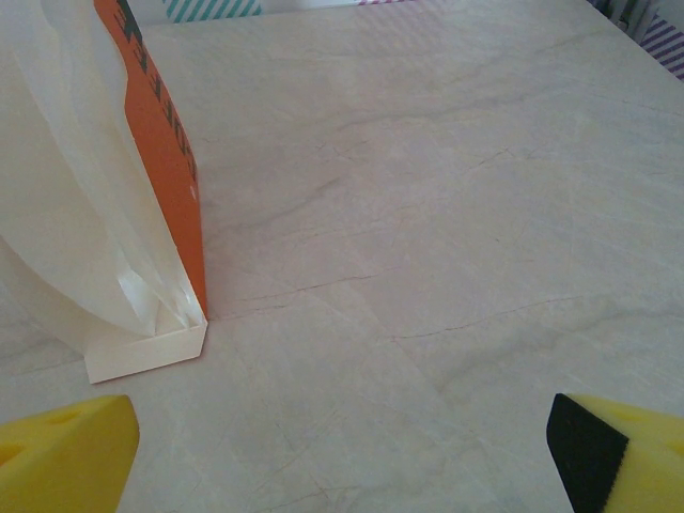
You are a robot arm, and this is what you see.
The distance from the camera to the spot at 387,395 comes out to 16 cm.
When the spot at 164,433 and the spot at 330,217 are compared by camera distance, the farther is the spot at 330,217.
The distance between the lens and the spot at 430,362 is 17 cm.
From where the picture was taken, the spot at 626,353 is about 16 cm away.
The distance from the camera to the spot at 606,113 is 26 cm.
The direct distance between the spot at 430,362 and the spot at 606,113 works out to 21 cm.
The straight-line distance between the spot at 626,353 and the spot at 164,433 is 18 cm.
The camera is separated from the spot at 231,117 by 28 cm.
